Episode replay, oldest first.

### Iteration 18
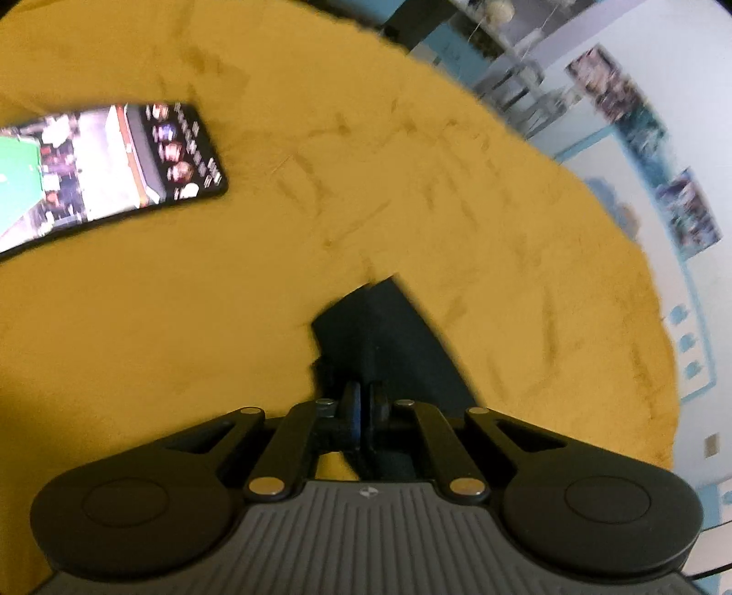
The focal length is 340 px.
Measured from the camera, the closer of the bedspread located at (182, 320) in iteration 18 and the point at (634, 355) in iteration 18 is the bedspread located at (182, 320) in iteration 18.
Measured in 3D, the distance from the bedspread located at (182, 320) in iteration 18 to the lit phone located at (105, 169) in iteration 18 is 3.1 inches.

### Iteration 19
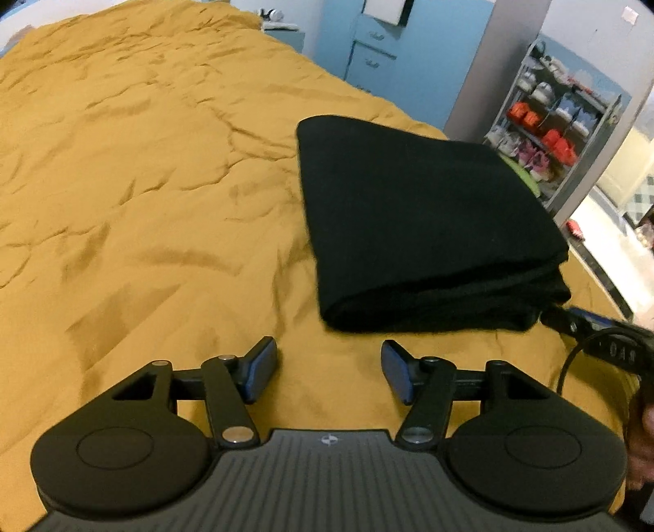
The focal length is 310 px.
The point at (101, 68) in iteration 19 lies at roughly 18.7 inches from the camera.
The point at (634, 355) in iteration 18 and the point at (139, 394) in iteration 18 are 54.3 inches apart.
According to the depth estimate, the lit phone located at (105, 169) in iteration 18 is 4.4 inches from the camera.
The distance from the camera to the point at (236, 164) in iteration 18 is 7.0 inches.
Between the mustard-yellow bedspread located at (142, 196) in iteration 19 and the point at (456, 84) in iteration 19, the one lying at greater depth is the point at (456, 84) in iteration 19.
